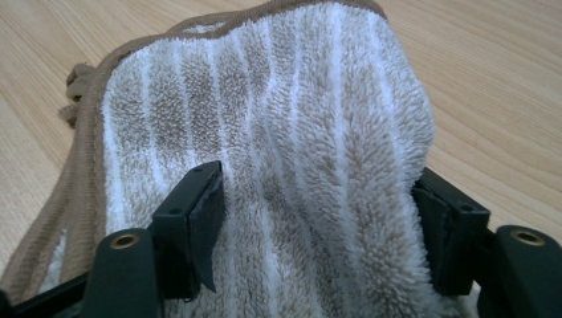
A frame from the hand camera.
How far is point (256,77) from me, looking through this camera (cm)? 10.0
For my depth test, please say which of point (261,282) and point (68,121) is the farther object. point (68,121)
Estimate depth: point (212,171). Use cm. 8.8
